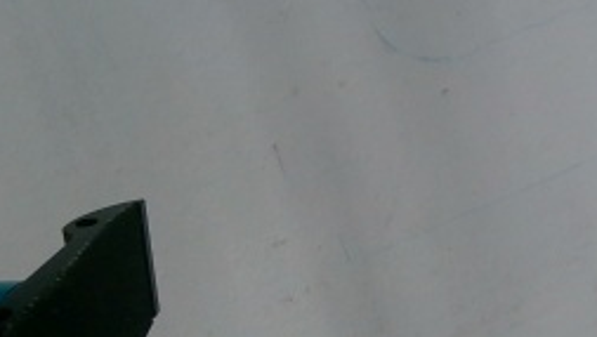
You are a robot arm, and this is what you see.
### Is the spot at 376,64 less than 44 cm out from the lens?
yes

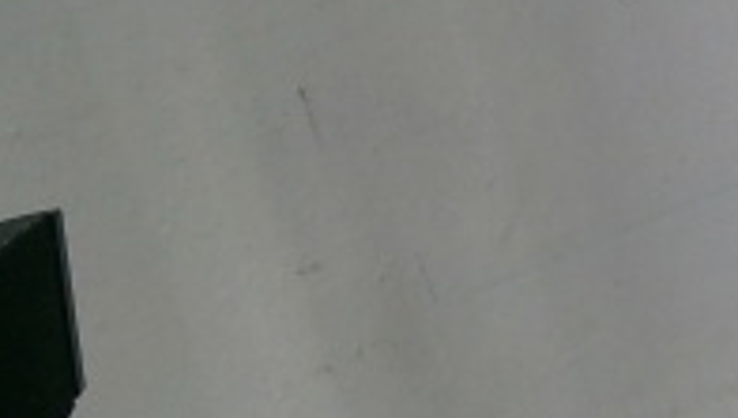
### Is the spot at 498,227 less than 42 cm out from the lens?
yes

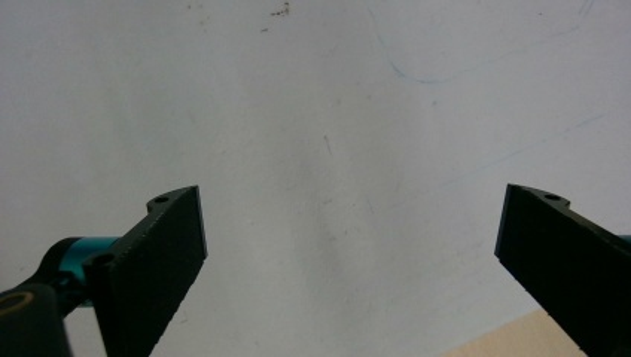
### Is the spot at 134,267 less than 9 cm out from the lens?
yes

